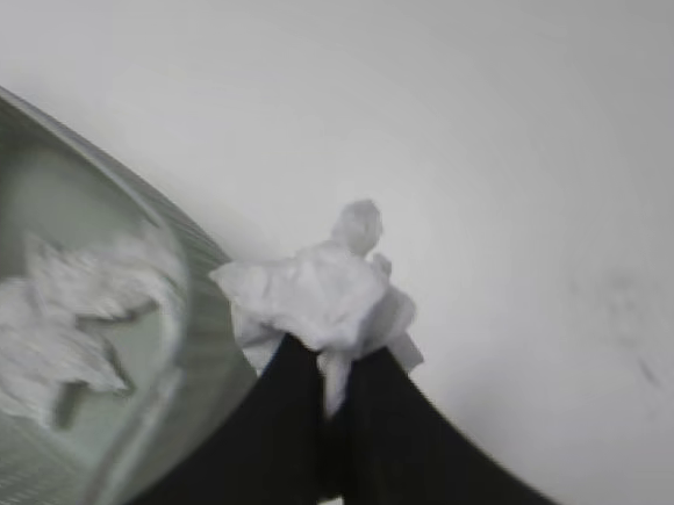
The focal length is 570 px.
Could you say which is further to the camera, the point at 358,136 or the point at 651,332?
the point at 358,136

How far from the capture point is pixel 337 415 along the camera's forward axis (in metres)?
0.10

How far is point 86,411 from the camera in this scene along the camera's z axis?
0.32m

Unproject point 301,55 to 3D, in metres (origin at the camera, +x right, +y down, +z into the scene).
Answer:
(-0.022, -0.125, 0.358)

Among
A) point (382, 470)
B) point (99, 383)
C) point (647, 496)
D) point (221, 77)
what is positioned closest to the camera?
point (382, 470)

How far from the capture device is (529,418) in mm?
279

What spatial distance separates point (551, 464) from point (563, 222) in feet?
0.39

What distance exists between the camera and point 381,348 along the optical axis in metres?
0.10

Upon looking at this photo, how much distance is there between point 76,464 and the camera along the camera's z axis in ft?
1.01

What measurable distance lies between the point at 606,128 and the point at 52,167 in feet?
1.02

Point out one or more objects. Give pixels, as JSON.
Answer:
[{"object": "waste paper", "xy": [318, 295]}]

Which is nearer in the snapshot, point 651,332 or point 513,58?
point 651,332

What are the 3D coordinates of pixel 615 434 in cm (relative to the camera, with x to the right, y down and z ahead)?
(12.9, 8.5, 26.9)

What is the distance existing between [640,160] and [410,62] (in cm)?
13.9

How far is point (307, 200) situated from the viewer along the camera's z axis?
334 mm

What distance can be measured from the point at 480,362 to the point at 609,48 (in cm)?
18.8

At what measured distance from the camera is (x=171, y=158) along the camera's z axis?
361 mm

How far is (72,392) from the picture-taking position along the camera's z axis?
0.32 m
